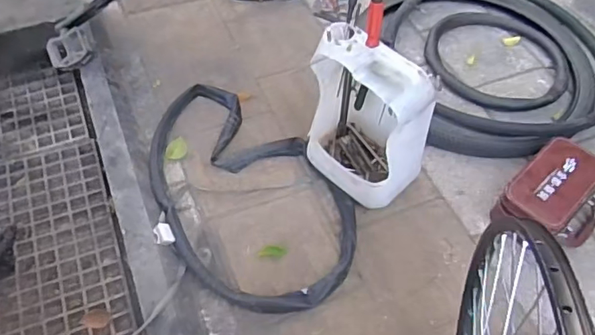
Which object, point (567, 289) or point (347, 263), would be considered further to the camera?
point (347, 263)

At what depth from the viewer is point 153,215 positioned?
104.5 centimetres

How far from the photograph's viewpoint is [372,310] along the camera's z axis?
0.949m

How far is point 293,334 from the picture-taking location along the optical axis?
93.7 cm

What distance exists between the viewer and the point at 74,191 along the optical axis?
3.896ft

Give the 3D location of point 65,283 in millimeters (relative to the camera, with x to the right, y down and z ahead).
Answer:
(-470, 234, 1048)

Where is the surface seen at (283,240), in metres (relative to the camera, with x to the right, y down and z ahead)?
(-0.028, 0.149, 1.047)

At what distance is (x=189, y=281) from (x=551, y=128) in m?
0.898

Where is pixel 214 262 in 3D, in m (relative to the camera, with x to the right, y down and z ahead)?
(-0.166, 0.191, 1.035)

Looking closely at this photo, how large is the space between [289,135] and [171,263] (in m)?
0.407

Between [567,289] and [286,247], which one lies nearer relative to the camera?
[567,289]

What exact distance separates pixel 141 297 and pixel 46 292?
231 millimetres

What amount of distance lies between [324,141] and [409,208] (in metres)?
0.242

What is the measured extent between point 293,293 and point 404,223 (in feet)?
0.963

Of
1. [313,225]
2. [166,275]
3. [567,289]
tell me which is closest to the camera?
[567,289]

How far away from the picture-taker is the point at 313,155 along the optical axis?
3.675ft

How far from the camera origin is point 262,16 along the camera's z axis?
145.6cm

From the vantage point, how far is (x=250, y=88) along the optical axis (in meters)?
1.284

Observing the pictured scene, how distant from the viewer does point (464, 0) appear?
58.20 inches

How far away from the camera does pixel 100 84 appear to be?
122.2 centimetres

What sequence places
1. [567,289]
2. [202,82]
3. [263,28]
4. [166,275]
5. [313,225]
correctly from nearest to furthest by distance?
[567,289] < [166,275] < [313,225] < [202,82] < [263,28]

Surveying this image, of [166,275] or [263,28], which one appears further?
[263,28]

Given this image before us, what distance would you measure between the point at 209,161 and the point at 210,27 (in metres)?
0.453
